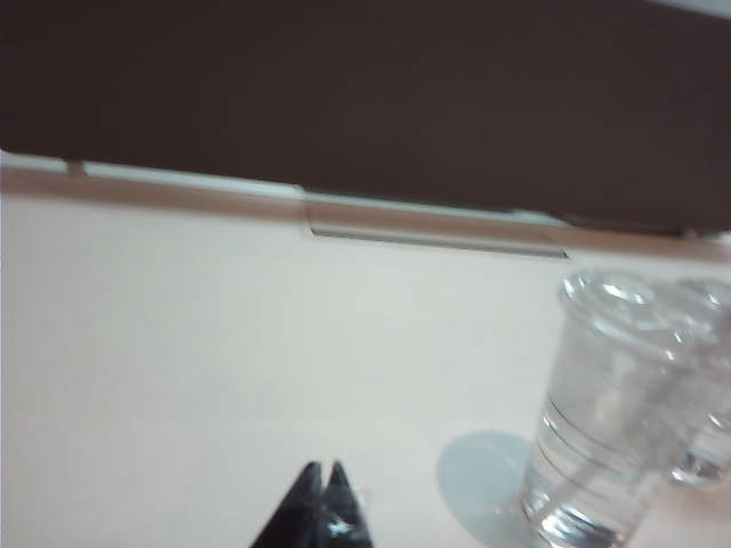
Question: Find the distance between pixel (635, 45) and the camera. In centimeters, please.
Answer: Its depth is about 75.2 centimeters.

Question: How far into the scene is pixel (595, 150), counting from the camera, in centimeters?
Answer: That's 83.0 centimeters.

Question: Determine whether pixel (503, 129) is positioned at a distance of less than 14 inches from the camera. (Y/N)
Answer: N

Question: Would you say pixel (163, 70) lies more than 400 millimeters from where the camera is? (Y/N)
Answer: Y

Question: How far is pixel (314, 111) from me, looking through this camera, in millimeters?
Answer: About 730 millimeters.

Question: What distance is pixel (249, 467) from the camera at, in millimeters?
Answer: Its depth is about 322 millimeters.

